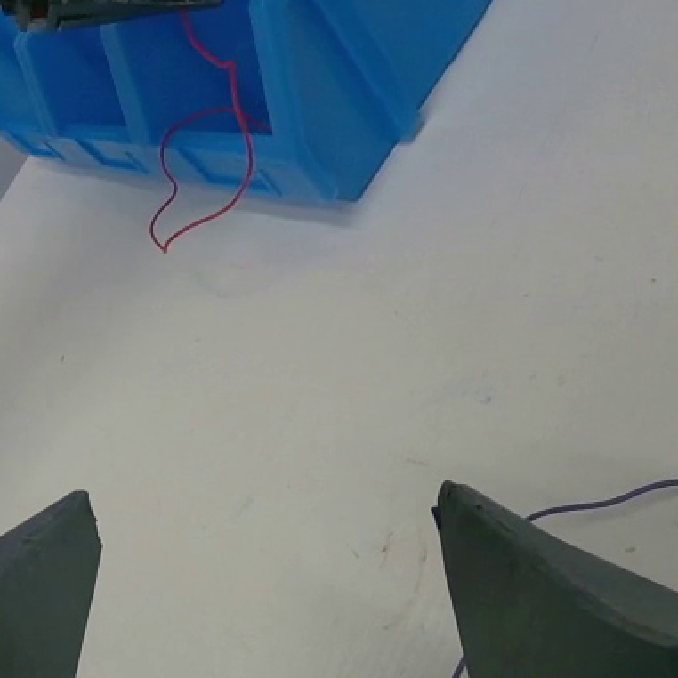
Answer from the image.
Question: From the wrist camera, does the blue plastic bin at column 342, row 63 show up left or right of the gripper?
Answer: Right

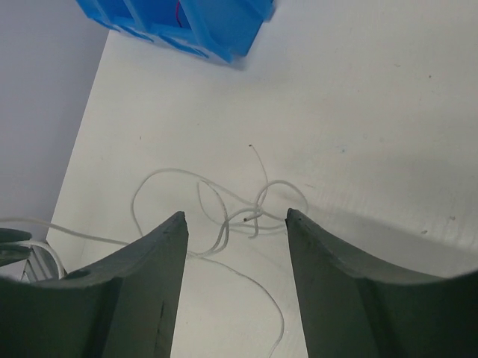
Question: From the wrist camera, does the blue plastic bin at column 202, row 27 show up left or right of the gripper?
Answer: Left

